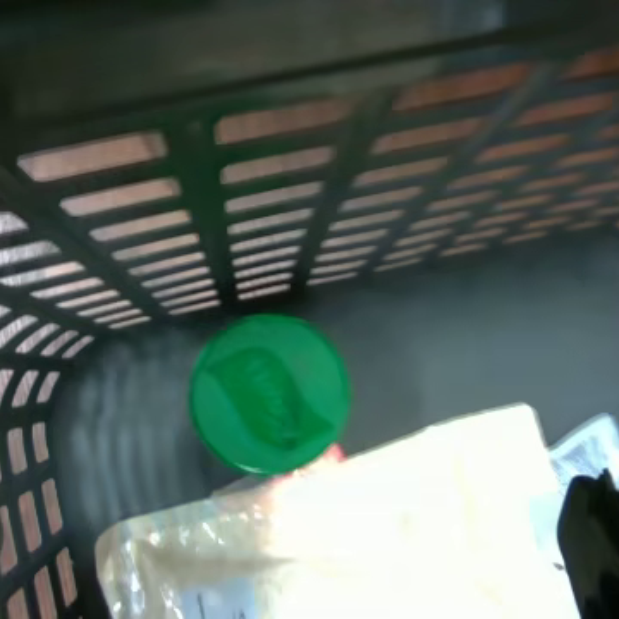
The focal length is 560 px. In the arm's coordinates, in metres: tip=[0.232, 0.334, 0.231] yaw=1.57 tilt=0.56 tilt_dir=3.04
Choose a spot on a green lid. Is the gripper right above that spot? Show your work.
Green lid: pixel (269, 380)
Going straight down, the gripper lands at: (260, 426)
Offset right in the picture ≈ 0.004 m
Offset up in the picture ≈ 0.018 m
Picture right, in the arm's axes = (cos(yaw), sin(yaw)) = (cos(1.57), sin(1.57)) = (0.001, 1.000)
Picture up, in the arm's axes = (-sin(yaw), cos(yaw)) = (-1.000, 0.001)
Move = offset right × picture right + offset up × picture up = 0.004 × (0.001, 1.000) + 0.018 × (-1.000, 0.001) = (-0.018, 0.004) m
Target = tip + move = (0.232, 0.334) + (-0.018, 0.004) = (0.214, 0.338) m
Distance to move = √((-0.018)² + 0.004²) = 0.018 m
Lined up (within 0.02 m)? 0.018 < 0.02, so yes
